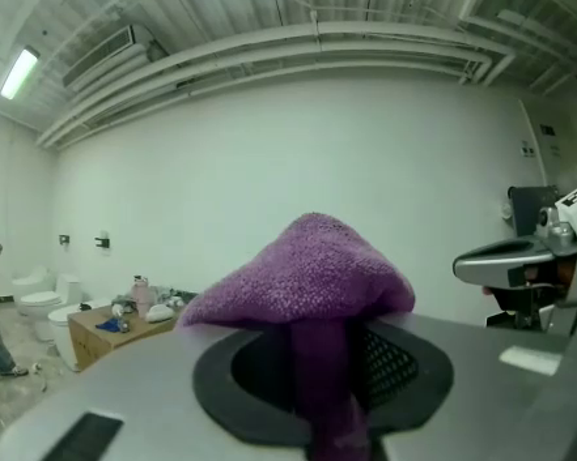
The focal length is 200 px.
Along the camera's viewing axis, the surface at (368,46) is 102 cm out.
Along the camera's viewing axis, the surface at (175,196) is 163 cm out.
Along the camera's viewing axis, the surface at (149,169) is 171 cm out.
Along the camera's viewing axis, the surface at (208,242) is 156 cm out.
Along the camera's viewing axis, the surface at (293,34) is 97 cm out.
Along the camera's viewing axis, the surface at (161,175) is 168 cm out.
